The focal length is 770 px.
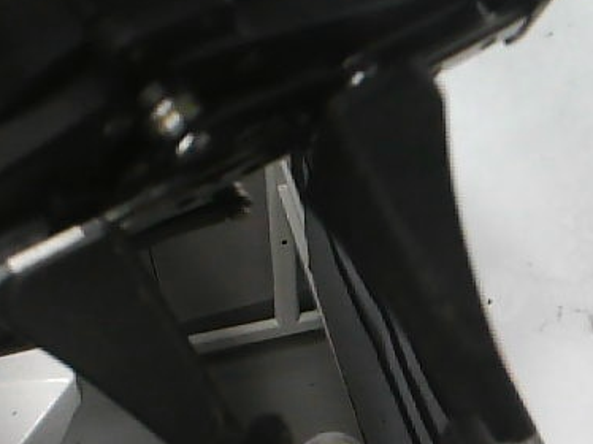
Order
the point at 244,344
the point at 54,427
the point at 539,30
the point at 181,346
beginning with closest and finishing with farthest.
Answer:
the point at 181,346 → the point at 539,30 → the point at 54,427 → the point at 244,344

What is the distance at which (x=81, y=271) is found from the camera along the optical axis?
12.7 cm

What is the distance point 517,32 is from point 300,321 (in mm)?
1131

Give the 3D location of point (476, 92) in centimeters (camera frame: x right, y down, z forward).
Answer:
(8.4, -6.1, 36.2)

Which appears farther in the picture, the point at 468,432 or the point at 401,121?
the point at 401,121

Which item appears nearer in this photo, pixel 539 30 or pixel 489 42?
pixel 489 42

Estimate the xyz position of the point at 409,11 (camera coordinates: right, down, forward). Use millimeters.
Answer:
(20, -38, 141)

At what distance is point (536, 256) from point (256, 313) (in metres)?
1.002

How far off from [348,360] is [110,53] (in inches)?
24.35

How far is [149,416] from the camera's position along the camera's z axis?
125 millimetres

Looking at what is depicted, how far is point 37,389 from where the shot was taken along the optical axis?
0.436m

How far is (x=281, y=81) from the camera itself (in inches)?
5.36

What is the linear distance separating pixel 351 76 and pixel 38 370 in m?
0.356

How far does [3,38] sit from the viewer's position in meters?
0.125

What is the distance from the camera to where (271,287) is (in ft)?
4.075

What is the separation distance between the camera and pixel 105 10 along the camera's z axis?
0.121 metres

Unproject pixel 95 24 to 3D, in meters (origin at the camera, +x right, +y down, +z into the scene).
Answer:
(-0.030, -0.029, 0.121)

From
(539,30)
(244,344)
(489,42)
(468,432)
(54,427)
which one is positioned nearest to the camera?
(468,432)

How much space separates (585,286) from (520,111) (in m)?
0.092

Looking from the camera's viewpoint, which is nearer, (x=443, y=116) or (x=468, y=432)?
(x=468, y=432)

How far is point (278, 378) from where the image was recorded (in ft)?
4.202

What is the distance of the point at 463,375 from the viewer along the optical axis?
0.434 feet
